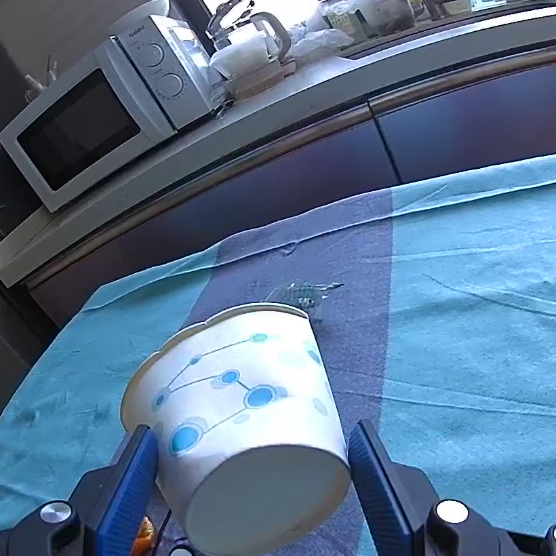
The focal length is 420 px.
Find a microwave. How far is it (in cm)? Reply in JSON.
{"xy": [144, 83], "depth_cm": 67.6}
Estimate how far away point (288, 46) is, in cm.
82.4
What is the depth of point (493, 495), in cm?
12.4
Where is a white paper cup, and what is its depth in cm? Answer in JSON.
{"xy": [234, 398], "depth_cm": 11.7}
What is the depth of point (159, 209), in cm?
63.4
